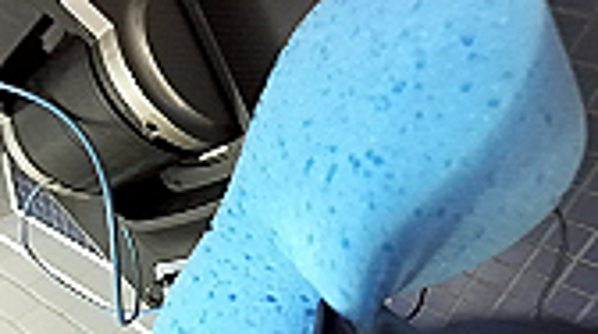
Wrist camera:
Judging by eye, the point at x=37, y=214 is 1.038 metres from the camera.
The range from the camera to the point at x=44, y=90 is 0.210 metres.
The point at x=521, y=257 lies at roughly 0.499 metres from the camera.
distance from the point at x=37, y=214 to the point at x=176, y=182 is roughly 0.999 metres
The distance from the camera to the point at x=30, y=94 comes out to 0.205 metres.
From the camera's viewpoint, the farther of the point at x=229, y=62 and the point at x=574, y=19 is the point at x=574, y=19.
